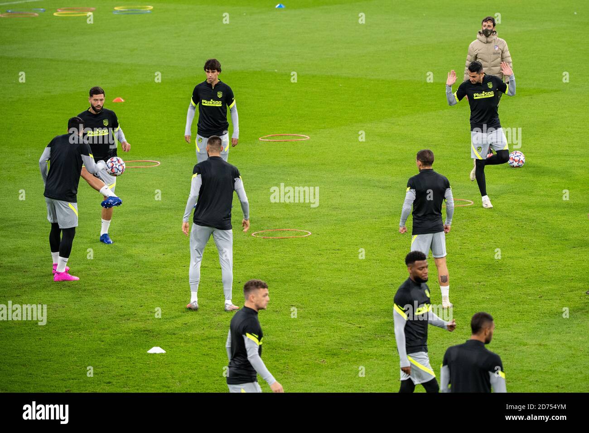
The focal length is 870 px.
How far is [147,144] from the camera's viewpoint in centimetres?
2581

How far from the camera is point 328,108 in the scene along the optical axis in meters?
29.8

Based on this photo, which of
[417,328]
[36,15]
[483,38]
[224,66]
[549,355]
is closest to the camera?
[417,328]

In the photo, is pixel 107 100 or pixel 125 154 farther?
pixel 107 100

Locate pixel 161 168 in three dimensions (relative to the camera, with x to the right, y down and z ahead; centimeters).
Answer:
(-354, -128, 2316)

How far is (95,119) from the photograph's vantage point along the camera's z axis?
17.1 metres

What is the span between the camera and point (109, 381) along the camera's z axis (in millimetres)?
11555

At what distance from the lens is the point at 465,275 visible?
1545cm

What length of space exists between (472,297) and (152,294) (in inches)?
213

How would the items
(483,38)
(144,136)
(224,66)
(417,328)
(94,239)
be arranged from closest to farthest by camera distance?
(417,328), (94,239), (483,38), (144,136), (224,66)

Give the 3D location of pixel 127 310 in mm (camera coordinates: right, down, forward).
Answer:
(-2708, 1522, 14109)

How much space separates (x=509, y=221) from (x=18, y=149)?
14266 mm

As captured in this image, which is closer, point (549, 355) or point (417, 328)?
point (417, 328)

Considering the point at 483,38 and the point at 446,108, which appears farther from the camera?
the point at 446,108

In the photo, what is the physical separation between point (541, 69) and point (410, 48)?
6.82 m

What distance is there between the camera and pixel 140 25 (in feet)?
151

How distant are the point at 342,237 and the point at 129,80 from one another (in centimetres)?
1924

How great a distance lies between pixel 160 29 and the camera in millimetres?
44969

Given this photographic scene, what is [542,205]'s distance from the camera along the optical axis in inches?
763

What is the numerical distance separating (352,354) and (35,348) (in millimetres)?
4617

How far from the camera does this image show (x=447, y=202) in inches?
527

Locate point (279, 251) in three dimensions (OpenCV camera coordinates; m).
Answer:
(-0.29, 0.67, 16.89)
